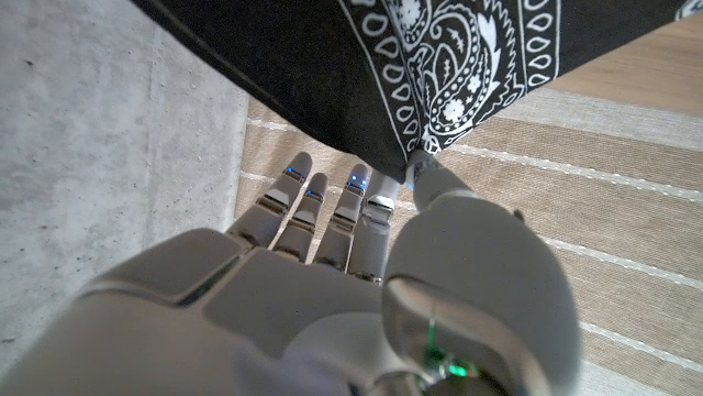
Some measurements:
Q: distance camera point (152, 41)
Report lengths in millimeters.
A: Estimated at 352 millimeters.
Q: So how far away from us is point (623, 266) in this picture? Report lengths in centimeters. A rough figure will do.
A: Around 37 centimeters.
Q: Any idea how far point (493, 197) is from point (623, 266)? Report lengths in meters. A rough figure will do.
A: That's roughly 0.21 meters.
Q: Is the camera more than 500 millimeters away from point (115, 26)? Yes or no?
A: No.
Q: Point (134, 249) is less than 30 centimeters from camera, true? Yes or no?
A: No.
